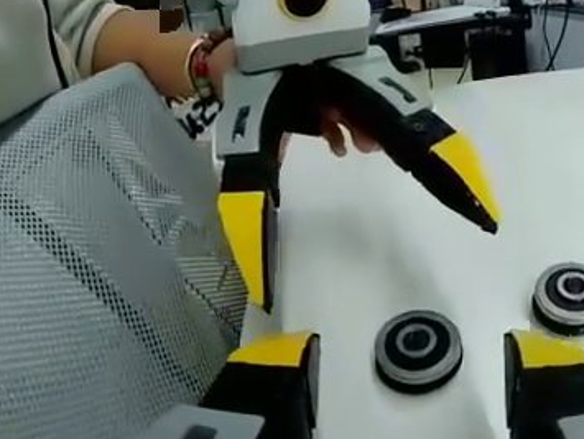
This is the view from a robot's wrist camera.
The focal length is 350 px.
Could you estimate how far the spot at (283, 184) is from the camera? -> About 37.1 centimeters
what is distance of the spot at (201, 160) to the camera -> About 30.0 centimeters
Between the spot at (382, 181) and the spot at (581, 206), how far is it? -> About 17.8 centimeters
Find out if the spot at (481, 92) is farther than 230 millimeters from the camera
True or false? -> True
